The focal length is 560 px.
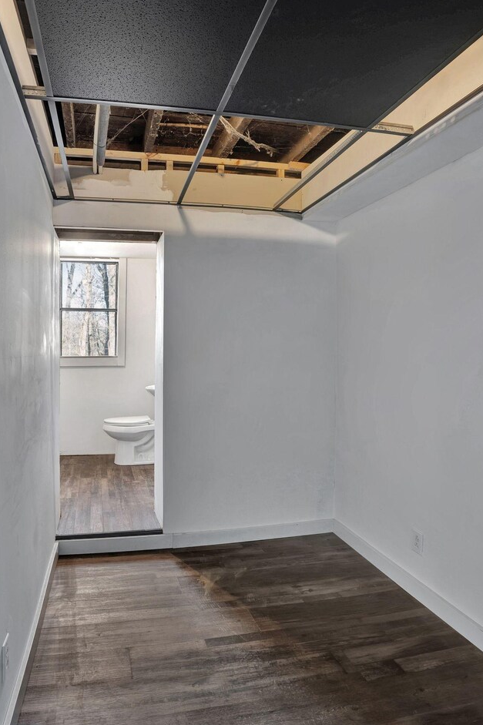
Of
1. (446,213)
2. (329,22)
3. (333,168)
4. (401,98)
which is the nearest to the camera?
(329,22)

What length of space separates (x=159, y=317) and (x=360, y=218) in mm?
1507

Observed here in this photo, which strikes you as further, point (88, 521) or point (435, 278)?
point (88, 521)

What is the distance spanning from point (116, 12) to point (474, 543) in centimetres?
256

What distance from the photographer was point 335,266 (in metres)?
4.09

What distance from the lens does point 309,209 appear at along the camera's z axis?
3.81 meters

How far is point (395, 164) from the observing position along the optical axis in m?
2.83

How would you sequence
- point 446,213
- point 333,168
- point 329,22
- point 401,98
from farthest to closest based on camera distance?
point 333,168 > point 446,213 > point 401,98 > point 329,22

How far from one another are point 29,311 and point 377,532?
7.97ft

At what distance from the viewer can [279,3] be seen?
163 centimetres

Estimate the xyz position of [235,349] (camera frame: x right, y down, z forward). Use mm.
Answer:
(-42, -91, 3873)

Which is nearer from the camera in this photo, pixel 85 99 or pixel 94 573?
pixel 85 99

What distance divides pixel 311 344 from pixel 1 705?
286cm

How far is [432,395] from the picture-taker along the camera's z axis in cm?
294

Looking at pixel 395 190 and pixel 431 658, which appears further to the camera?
pixel 395 190

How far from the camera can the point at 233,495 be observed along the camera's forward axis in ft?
12.7

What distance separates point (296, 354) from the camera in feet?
13.2

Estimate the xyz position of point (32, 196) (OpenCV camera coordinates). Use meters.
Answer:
(-0.95, -0.75, 2.55)

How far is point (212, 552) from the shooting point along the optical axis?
12.0 ft

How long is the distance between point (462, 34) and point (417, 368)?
1691 mm

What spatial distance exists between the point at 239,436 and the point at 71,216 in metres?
1.83

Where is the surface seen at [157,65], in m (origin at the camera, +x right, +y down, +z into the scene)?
(-0.30, -1.06, 1.99)

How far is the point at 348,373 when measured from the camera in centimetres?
390
